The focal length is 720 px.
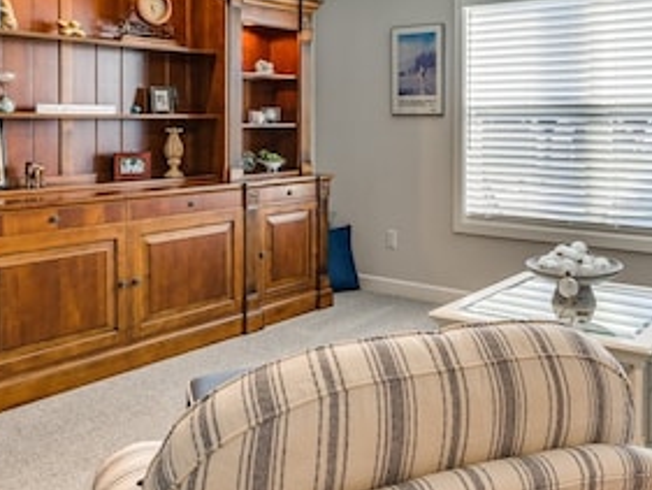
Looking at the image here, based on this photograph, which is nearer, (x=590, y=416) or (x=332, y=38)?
(x=590, y=416)

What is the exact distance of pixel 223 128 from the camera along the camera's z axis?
175 inches

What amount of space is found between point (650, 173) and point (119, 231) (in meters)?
2.89

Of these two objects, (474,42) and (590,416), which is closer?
(590,416)

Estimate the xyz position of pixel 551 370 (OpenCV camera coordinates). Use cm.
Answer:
(30, 17, 97)

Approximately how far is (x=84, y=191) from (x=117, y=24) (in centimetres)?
109

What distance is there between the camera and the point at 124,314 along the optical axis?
12.9ft

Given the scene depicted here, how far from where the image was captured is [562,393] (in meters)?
0.96

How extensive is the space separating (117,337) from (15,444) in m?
0.79

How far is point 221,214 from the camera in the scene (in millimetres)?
4327

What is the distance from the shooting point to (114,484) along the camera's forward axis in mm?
1611

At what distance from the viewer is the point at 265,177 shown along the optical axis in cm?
461

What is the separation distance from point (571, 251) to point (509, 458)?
216 cm

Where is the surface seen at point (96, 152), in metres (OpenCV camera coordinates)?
(-1.28, -0.56, 4.40)

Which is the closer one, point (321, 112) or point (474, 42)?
point (474, 42)

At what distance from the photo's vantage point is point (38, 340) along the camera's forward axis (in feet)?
12.0

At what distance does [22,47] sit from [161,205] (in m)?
1.10

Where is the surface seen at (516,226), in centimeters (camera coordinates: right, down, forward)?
(123, -12, 455)

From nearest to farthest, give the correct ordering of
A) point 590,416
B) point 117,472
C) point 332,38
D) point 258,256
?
point 590,416, point 117,472, point 258,256, point 332,38

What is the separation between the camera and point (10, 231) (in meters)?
3.48

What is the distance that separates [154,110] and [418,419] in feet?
12.6

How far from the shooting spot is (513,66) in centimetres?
442

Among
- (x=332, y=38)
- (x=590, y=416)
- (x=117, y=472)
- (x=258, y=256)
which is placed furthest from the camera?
(x=332, y=38)
